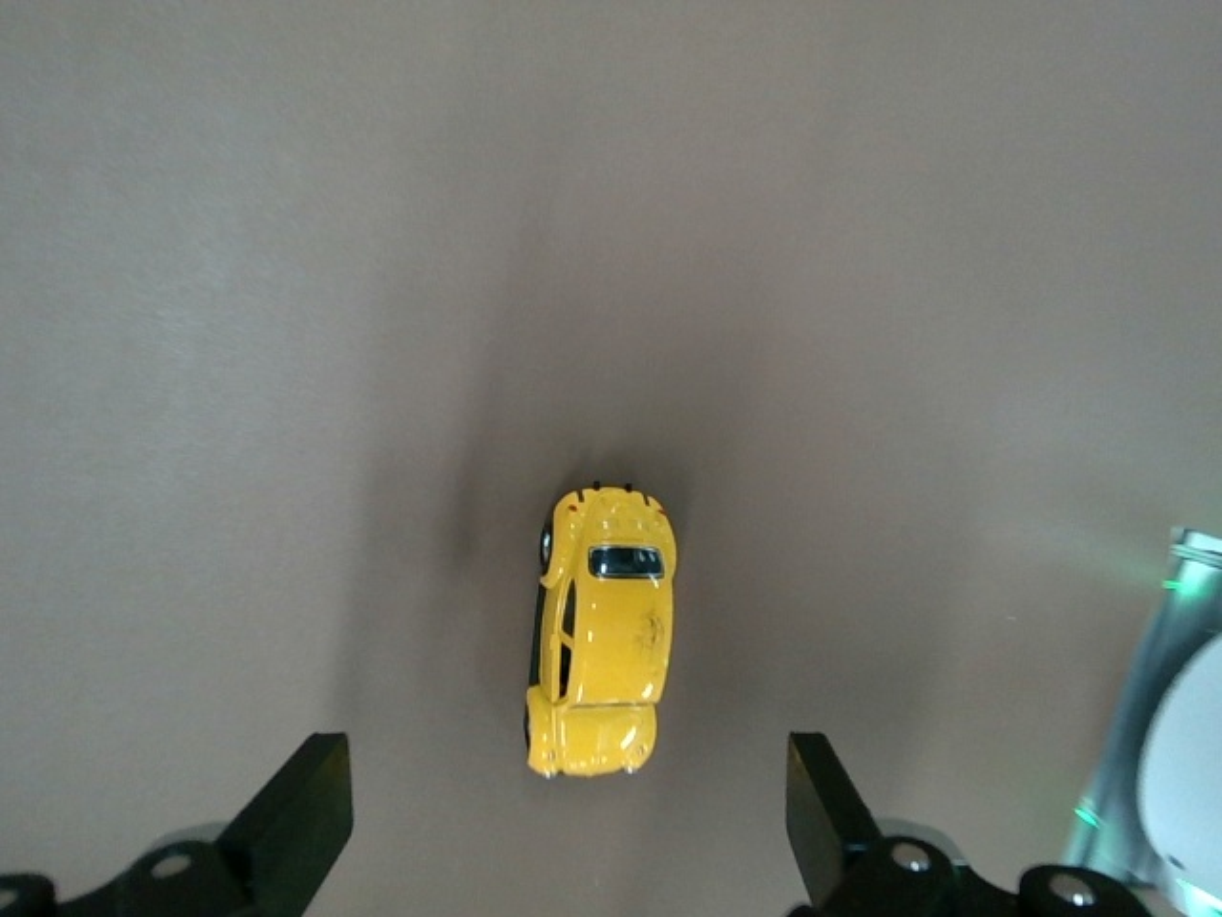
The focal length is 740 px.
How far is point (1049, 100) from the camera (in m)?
0.30
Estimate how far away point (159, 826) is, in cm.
23.8
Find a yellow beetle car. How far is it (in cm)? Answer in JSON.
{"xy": [600, 625], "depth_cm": 23.7}
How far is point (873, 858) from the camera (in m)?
0.10
